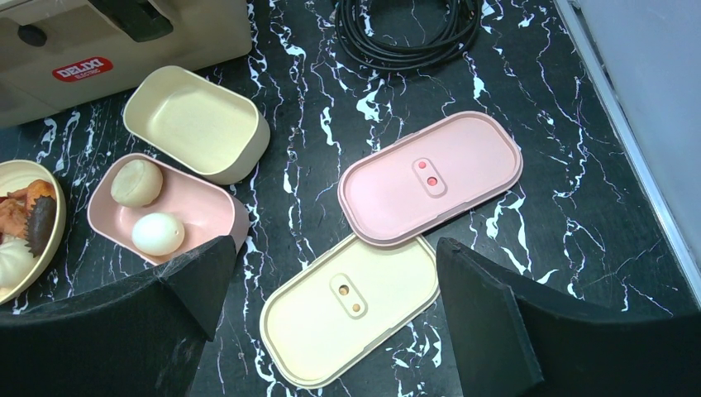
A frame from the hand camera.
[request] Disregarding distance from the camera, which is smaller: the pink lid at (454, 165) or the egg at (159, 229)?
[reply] The egg.
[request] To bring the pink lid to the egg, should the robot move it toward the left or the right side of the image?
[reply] Left.
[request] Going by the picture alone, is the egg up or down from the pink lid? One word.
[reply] Down.
